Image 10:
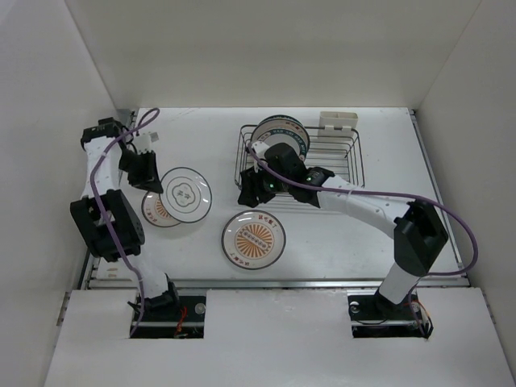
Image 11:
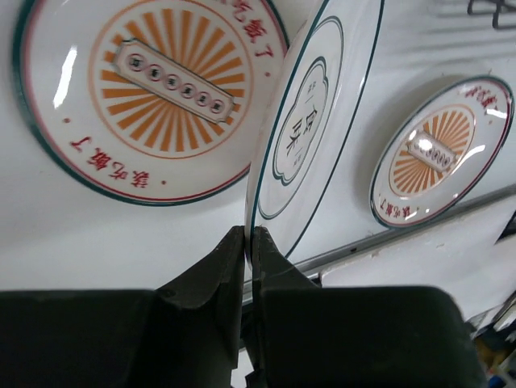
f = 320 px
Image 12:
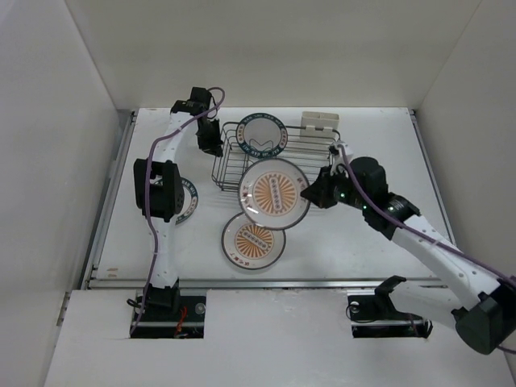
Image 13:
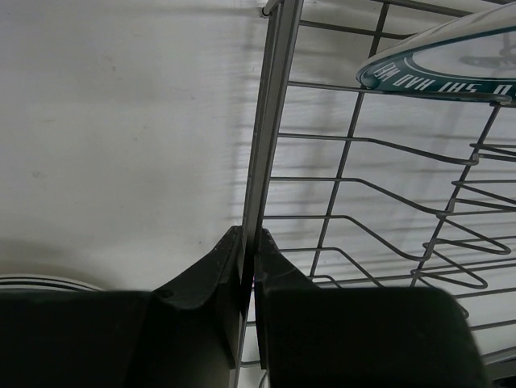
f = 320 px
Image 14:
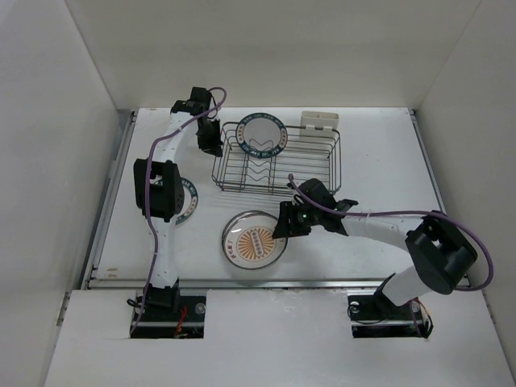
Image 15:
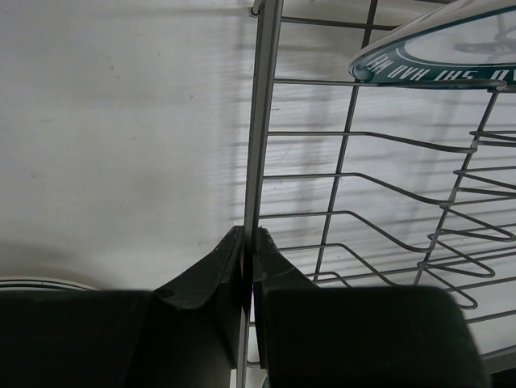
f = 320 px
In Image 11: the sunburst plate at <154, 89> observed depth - 21.8 centimetres
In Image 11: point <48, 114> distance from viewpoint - 20.5 centimetres
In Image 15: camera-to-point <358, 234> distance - 28.3 centimetres
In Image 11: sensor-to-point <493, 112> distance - 36.4 centimetres
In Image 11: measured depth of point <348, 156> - 33.3 centimetres
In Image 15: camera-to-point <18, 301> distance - 3.3 centimetres
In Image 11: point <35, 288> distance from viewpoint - 28.0 centimetres
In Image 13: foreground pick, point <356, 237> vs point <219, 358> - Point <219, 358>
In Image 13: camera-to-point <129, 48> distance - 16.3 centimetres
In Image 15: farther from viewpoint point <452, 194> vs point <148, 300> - Point <452, 194>
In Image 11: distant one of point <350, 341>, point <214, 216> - Point <214, 216>
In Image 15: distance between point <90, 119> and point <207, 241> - 11.7 centimetres
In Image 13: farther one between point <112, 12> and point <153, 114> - Point <153, 114>
